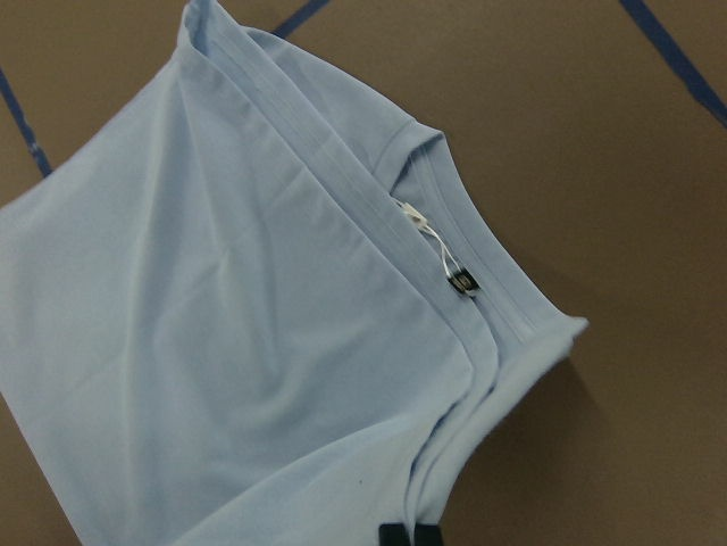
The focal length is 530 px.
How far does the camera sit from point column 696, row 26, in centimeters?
About 29.1 cm.
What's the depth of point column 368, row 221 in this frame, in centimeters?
About 33.6 cm.
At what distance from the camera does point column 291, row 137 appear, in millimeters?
About 353 mm.
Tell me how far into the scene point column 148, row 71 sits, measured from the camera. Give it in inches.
About 15.3 in.
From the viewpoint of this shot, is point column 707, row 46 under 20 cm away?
No.
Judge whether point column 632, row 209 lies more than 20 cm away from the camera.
Yes.
